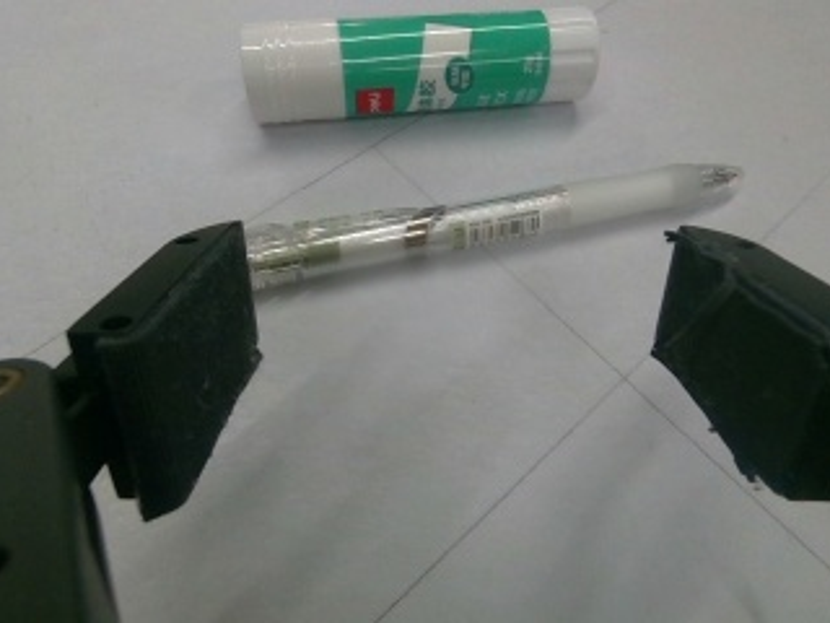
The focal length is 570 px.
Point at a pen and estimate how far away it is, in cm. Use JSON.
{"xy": [304, 250], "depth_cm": 13.3}
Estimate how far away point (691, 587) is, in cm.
11.1
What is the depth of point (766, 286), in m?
0.078
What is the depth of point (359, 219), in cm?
13.9
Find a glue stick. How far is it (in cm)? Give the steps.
Position in the image: (460, 61)
Edge pixels: (245, 73), (597, 57)
Size in pixels = sqrt((597 - 245)^2 + (73 - 57)^2) = 352 px
Actual size: about 9.5 cm
Distance from the camera = focal length * actual size / size in pixels = 570 * 9.5 / 352 = 15.4 cm
